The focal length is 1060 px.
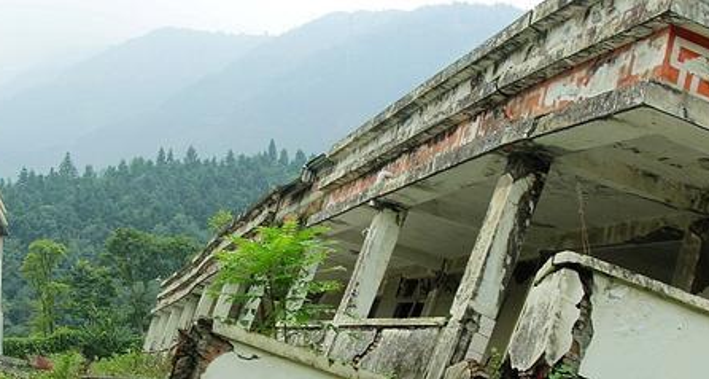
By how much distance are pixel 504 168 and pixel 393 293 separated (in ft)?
27.9

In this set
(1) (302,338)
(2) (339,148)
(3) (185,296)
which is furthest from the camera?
(3) (185,296)

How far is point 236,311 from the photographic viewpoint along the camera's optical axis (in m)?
19.4

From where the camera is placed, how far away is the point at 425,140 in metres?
9.79

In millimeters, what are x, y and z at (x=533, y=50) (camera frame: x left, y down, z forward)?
(-1310, -1018, 7832)

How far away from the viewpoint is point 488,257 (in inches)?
300

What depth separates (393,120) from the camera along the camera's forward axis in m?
10.5

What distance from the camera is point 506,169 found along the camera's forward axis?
790 cm

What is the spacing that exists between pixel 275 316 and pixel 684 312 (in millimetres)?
2802

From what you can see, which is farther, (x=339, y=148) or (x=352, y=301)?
(x=339, y=148)

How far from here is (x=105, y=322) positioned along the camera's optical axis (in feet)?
145

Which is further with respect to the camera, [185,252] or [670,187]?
[185,252]

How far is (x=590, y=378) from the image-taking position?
18.7 ft

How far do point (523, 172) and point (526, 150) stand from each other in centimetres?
19

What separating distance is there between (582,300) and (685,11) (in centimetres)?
184

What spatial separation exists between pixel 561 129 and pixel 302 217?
7.91 m

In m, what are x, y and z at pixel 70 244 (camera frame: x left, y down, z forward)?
(16.32, 3.16, 60.95)

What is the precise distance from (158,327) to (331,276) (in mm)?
17743

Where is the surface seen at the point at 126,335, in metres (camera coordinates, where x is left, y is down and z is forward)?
(9.66, 6.16, 44.81)

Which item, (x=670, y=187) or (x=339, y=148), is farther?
(x=339, y=148)

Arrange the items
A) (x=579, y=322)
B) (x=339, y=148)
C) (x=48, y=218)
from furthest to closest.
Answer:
1. (x=48, y=218)
2. (x=339, y=148)
3. (x=579, y=322)

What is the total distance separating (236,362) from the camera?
5140 mm

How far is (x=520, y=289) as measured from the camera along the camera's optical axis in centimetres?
1291
